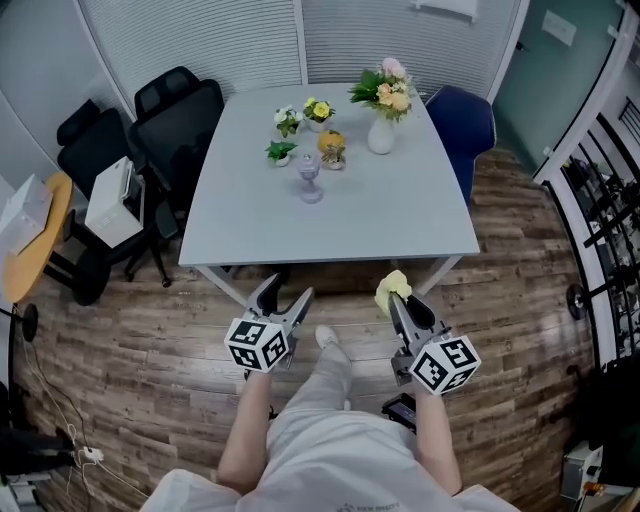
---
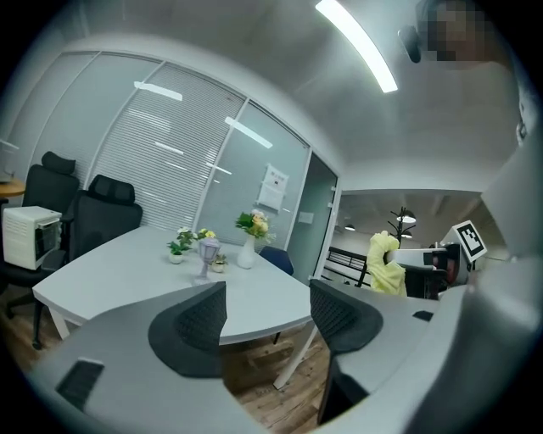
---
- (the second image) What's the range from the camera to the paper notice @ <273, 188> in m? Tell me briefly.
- About 1.50 m from the camera.
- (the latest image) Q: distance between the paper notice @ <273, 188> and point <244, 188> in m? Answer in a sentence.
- I get 0.36 m.
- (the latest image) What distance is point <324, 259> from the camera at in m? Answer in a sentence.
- That's 2.17 m.
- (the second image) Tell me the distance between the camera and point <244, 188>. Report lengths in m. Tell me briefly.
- Depth: 1.31 m.
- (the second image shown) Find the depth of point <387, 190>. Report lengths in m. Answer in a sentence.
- It's roughly 1.72 m from the lens.
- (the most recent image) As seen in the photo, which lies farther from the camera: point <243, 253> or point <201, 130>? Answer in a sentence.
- Point <201, 130> is farther.
